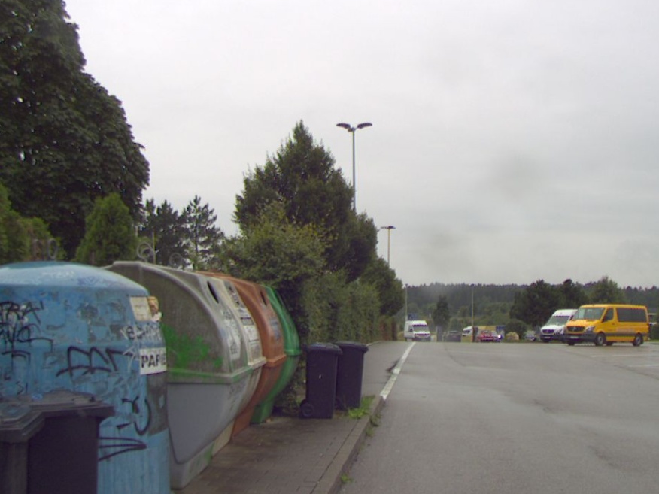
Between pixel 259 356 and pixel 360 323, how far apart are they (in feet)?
75.1

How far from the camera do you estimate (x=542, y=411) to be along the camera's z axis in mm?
11159

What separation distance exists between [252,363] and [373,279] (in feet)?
118

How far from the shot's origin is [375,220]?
1154 inches

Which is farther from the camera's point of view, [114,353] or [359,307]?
[359,307]

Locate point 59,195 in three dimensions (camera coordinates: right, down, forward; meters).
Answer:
(-4.40, -0.80, 11.99)

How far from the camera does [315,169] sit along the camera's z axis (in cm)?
2122

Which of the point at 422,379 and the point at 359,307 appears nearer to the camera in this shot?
the point at 422,379

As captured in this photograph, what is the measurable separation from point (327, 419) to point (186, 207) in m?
56.8

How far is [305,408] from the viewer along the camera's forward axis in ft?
30.3

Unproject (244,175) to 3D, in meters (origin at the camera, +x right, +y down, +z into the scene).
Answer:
(-2.39, -1.91, 20.89)

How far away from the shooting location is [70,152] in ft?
38.3

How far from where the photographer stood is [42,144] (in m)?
13.6

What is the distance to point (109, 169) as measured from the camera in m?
12.0

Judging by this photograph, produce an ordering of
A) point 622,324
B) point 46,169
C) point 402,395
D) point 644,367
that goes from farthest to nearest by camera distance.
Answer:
point 622,324 > point 644,367 > point 402,395 > point 46,169

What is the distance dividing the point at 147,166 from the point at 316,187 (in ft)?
25.5

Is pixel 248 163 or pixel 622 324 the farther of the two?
pixel 622 324

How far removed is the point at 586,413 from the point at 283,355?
5165 millimetres

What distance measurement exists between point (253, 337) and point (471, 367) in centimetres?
1307

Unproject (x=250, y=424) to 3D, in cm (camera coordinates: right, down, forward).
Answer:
(-92, 196, 841)

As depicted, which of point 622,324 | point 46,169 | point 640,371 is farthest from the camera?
point 622,324

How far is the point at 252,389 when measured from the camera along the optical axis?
6994mm

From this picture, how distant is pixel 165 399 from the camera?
5454 millimetres
